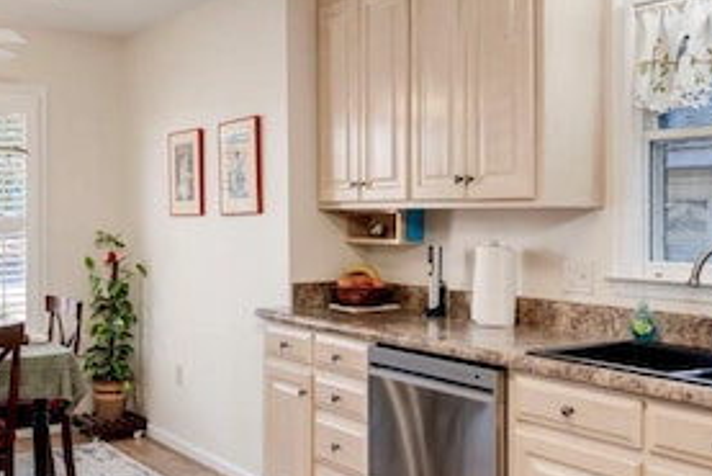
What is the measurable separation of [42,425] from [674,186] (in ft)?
9.02

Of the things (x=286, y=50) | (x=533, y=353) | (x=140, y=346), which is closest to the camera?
(x=533, y=353)

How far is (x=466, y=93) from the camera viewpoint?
355cm

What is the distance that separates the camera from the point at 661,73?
10.7 feet

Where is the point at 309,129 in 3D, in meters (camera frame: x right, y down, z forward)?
(-0.24, -0.52, 4.29)

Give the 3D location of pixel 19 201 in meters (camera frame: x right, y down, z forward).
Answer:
(-2.13, -0.23, 5.35)

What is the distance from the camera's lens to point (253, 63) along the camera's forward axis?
4.47 meters

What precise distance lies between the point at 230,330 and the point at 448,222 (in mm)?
1379

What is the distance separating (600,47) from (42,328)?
3.72m

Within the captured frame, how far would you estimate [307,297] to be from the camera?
424cm

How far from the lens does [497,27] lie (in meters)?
3.42

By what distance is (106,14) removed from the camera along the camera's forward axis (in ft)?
16.5

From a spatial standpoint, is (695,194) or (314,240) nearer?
(695,194)

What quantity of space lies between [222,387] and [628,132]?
2479mm

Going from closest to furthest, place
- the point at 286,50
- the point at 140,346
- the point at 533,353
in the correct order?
1. the point at 533,353
2. the point at 286,50
3. the point at 140,346

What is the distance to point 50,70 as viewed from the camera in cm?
543

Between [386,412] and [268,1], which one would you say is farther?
[268,1]

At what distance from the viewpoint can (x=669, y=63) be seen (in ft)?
10.6

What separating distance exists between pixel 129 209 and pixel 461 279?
2667 mm

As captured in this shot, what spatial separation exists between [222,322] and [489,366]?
6.93 ft

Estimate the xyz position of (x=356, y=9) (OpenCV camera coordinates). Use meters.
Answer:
(-0.01, -1.05, 4.06)

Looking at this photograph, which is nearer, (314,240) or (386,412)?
(386,412)

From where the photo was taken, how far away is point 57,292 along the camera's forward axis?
5.50 m
